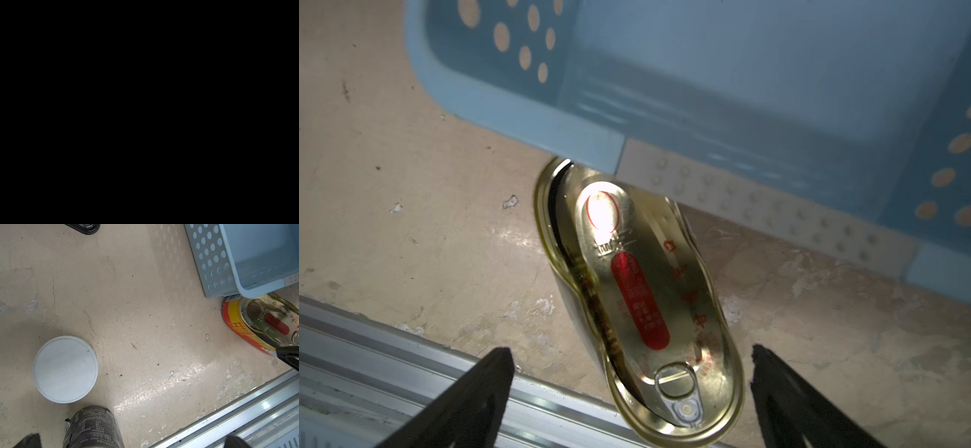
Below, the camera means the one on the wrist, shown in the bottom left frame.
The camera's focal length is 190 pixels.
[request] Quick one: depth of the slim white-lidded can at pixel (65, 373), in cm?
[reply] It's about 19.8 cm away.
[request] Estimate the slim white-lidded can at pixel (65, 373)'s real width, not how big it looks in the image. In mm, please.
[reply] About 64 mm.
